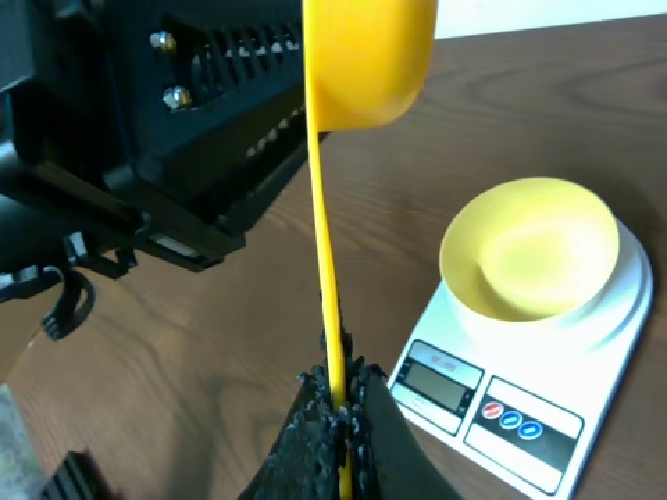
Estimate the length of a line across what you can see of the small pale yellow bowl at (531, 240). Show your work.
True size ~ 11.7 cm
Opposite edges: (441, 250), (619, 250)
Size in the image = 619 - 441 = 178 px
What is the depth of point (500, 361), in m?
0.341
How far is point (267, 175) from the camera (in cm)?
14.9
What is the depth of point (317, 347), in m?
0.469
